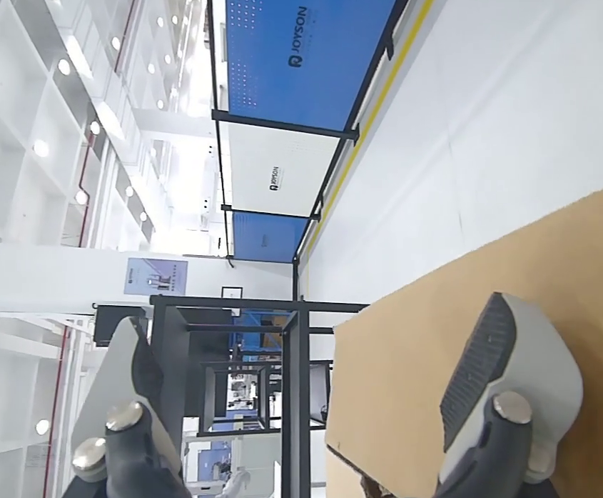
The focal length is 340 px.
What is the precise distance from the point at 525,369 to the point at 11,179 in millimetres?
5462

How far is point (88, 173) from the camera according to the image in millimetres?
5307

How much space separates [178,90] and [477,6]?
541.5 centimetres

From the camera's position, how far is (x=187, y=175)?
225.58 inches

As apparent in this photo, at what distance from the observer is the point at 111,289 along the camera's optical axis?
3.63 meters

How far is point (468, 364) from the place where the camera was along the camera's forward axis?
0.279ft

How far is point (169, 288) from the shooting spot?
3.73 m

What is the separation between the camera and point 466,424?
0.232 feet

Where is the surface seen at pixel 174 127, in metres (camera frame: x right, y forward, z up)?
(-1.993, 5.661, 1.826)

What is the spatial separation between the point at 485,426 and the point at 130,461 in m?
0.07

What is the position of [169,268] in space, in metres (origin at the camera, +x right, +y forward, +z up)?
(-1.419, 3.775, -0.257)

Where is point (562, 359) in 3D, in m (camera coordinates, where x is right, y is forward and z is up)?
(0.059, 0.071, -0.025)

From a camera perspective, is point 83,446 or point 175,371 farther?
point 175,371

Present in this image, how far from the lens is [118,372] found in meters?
0.09

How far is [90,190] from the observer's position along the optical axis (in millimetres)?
5276

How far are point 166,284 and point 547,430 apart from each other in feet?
13.03

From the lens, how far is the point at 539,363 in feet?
0.23
